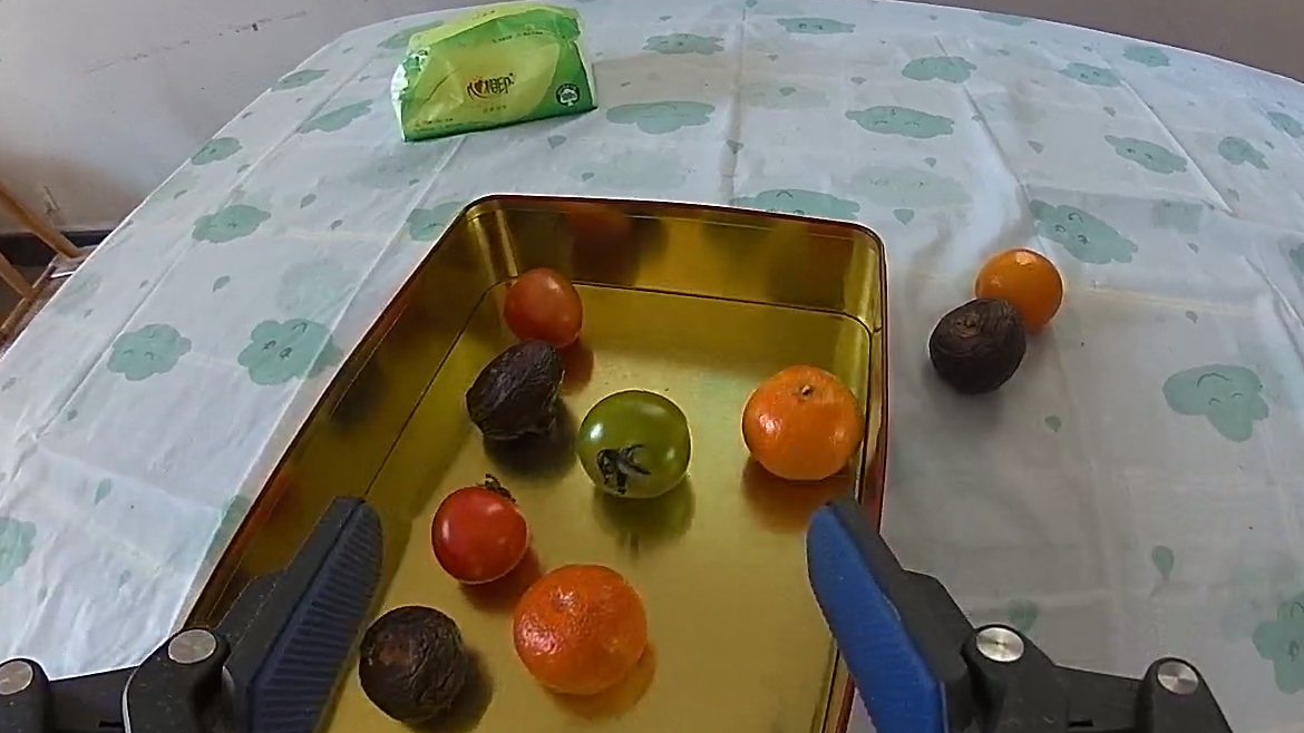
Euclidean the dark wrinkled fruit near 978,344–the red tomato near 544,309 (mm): 170
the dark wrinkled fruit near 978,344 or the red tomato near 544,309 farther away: red tomato
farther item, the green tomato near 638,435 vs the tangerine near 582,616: green tomato
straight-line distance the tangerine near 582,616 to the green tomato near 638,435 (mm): 63
